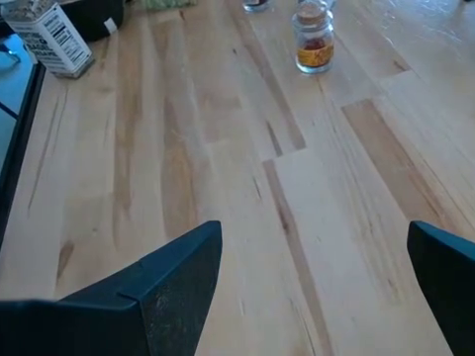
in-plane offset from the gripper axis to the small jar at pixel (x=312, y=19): 12 mm right and 93 mm up
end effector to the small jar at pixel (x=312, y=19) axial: 236 mm
